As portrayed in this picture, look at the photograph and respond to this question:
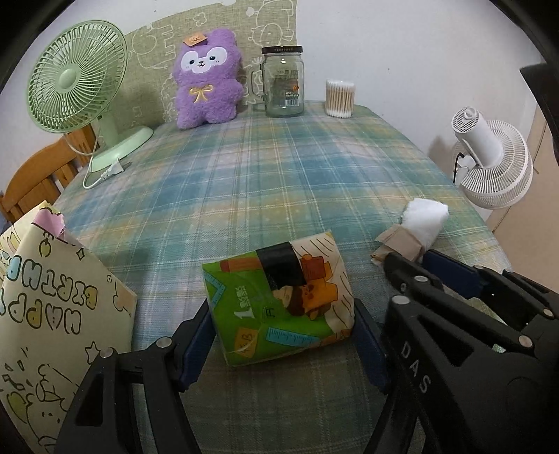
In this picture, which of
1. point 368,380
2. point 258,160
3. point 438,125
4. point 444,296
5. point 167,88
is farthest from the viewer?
point 438,125

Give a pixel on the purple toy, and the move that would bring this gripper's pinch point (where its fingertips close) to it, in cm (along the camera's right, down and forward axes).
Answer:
(206,80), offset (-13.3, -32.5, 15.3)

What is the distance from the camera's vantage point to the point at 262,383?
9.7 cm

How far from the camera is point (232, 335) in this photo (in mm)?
91

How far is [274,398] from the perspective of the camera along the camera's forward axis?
0.302 ft

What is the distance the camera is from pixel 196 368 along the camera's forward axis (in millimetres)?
72

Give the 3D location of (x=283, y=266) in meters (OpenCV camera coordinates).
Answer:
(0.001, 0.011, 0.103)

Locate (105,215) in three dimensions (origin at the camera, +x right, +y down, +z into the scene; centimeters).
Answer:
(-21.5, -3.5, 19.6)

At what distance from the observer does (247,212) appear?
0.591 feet

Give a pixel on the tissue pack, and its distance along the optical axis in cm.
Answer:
(283, 307), 9.8 cm

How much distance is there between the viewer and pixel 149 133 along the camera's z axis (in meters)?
0.359

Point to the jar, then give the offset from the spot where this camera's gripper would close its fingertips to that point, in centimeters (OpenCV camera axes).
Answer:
[283, 84], offset (0.3, -31.2, 16.8)

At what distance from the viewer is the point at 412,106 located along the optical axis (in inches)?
16.34

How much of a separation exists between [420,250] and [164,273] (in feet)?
0.620

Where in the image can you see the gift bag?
(52, 314)

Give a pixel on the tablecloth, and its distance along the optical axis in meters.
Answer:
(280, 182), 0.206 meters

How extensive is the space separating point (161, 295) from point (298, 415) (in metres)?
0.117

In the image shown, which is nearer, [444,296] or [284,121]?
[444,296]

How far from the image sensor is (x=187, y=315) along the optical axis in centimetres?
12.3

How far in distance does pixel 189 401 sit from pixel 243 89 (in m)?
0.507

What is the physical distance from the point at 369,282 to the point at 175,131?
429mm

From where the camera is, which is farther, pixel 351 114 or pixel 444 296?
pixel 351 114
